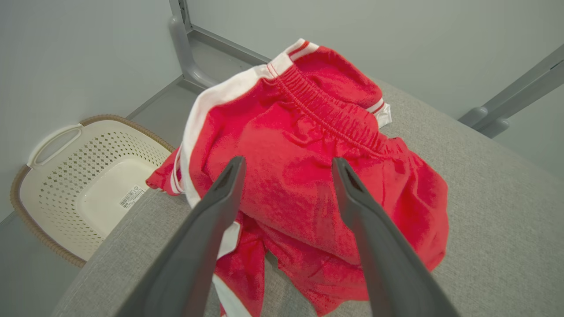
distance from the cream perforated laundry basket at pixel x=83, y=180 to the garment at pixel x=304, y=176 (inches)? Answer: 23.4 inches.
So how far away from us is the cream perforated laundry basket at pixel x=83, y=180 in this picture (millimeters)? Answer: 485 millimeters.
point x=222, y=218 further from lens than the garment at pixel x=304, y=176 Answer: Nope.
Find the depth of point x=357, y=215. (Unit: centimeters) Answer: 7.8 centimeters.
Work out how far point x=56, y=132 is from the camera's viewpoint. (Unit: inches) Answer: 16.3 inches.
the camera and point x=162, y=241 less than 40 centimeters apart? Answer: Yep.
